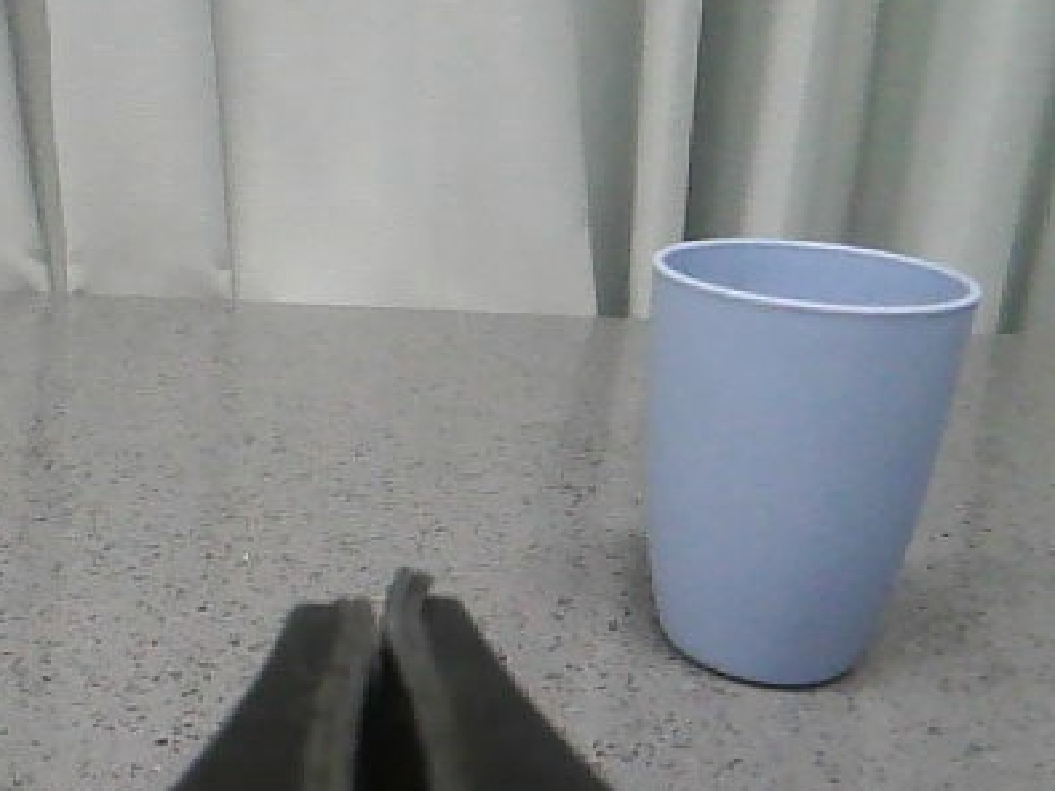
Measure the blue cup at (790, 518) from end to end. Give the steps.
Real size ≈ 12.0 cm
Endpoints: (772, 682), (821, 243)
Apparent size = √((821 - 772)² + (682 - 243)²) = 442 px
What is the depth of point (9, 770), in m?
0.294
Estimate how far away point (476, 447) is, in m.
0.504
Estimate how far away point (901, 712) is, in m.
0.333
